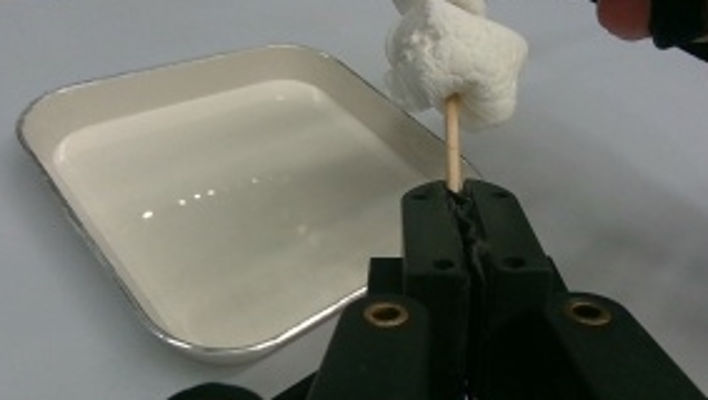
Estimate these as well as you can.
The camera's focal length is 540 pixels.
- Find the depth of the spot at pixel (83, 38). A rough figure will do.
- The range from the camera to the spot at pixel (83, 38) is 30 centimeters.
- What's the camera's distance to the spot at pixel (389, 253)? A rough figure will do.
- The range from the camera to the spot at pixel (389, 253) is 22 centimeters.
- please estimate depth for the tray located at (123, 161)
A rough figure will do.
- Looking through the camera, the tray located at (123, 161) is about 24 centimeters away.
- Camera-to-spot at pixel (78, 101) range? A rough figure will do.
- The spot at pixel (78, 101) has a depth from the camera of 24 centimeters.
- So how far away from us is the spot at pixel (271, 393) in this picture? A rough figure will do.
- The image puts the spot at pixel (271, 393) at a depth of 17 centimeters.
